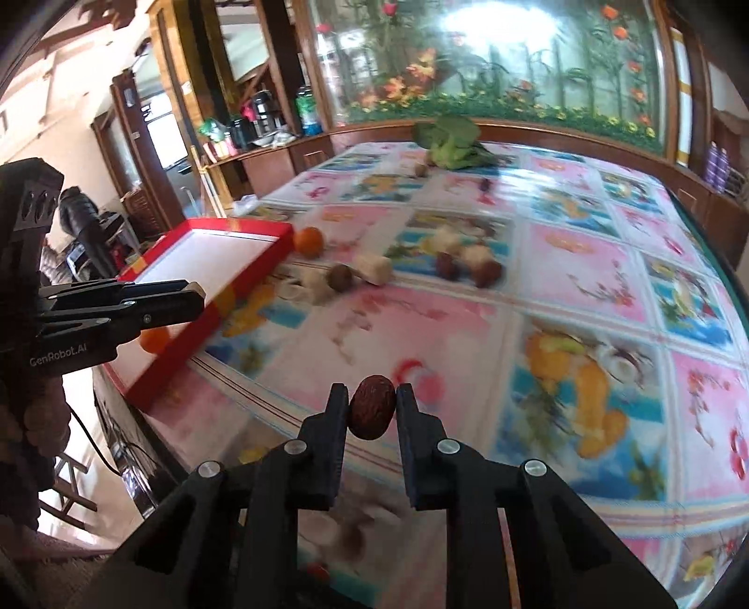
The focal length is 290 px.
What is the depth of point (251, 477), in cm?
6.9
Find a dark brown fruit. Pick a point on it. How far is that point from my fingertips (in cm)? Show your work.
Where the fingertips would meet: at (373, 396), depth ≈ 12.9 cm
Dark brown fruit: at (373, 402), depth ≈ 11.2 cm
Ahead = object depth - fingertip depth = 11.2 - 12.9 = -1.7 cm
Right of the fingertips ≈ 0.0 cm
Down from the fingertips ≈ -0.2 cm
Straight-line distance = sqrt(ahead^2 + right^2 + down^2) = sqrt((-1.7)^2 + 0.0^2 + (-0.2)^2) = 1.7 cm
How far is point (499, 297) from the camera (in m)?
0.214
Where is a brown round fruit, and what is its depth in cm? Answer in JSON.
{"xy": [490, 271], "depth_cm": 21.9}
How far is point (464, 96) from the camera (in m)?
1.004
